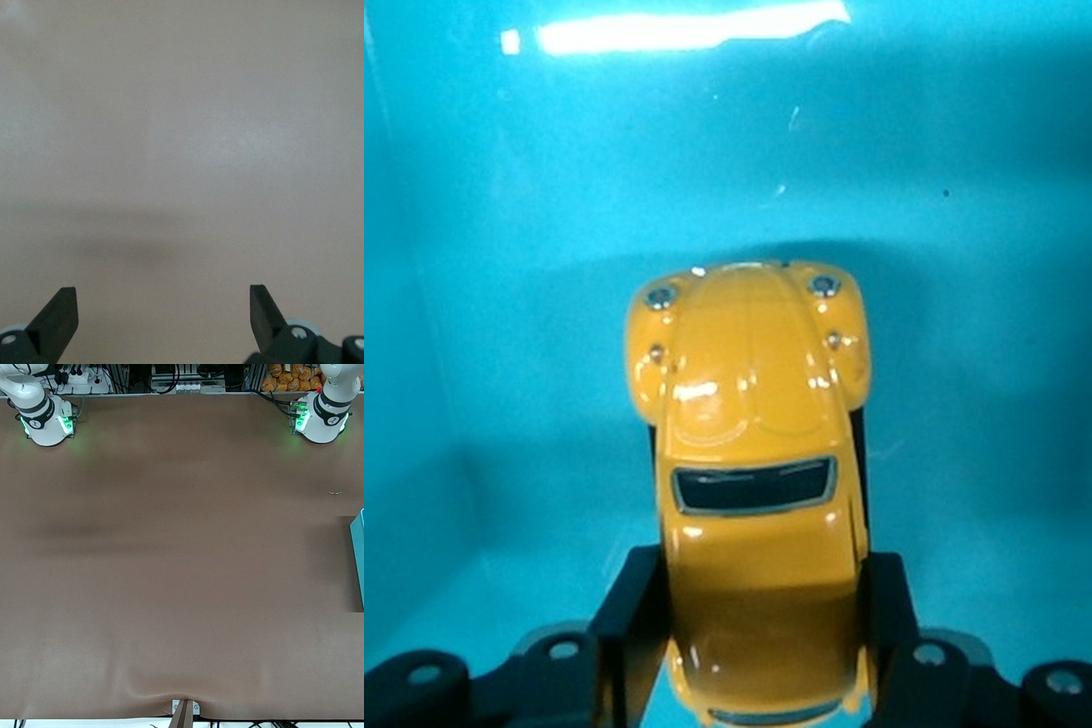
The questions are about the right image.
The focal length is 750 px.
Prompt: Tell me how far into the scene the car at (x=752, y=504) sits, measured from the camera. Give it in metres. A rough figure will do.
Response: 0.14

Prompt: Could you tell me how far apart the spot at (x=705, y=90) and the car at (x=752, y=504) really are in metres? A rough figure will do.
Response: 0.10

Prompt: The spot at (x=710, y=113) is it farther from camera than the spot at (x=847, y=608)? (Y/N)
Response: Y.

Prompt: does the spot at (x=506, y=703) sit further than 0.2 m away from the lens
(Y/N)
Response: N.

Prompt: So how far away from us is the spot at (x=976, y=711) in this picture in metres? A rough figure will do.
Response: 0.11

